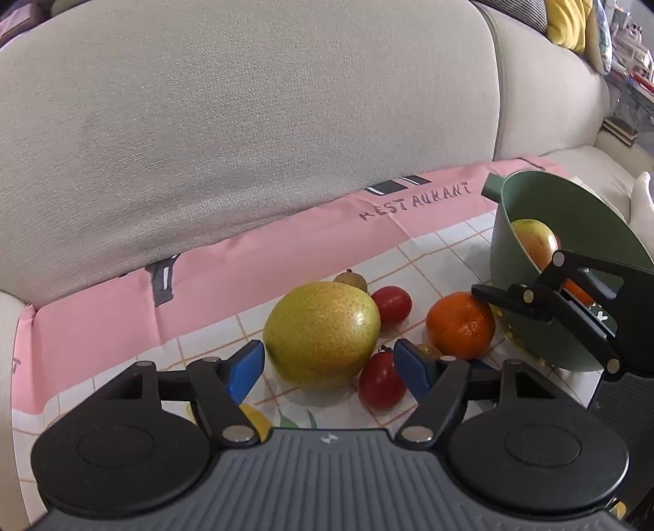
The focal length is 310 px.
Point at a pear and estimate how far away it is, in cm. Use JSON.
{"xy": [321, 333], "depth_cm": 15.0}
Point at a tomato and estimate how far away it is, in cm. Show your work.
Pixel: (392, 303)
Opposite edges: (387, 286), (399, 323)
Apparent size = √((399 - 387)² + (323 - 286)²) = 39 px
Actual size ≈ 2.7 cm
Depth = focal length · actual size / apparent size = 310 · 2.7 / 39 = 21.5 cm
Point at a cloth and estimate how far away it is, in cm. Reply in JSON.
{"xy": [122, 326], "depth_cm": 20.7}
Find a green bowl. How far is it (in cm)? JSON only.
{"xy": [527, 326], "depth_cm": 17.4}
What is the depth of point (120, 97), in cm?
18.4
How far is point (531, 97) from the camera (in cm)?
41.9
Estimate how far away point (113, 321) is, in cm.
21.1
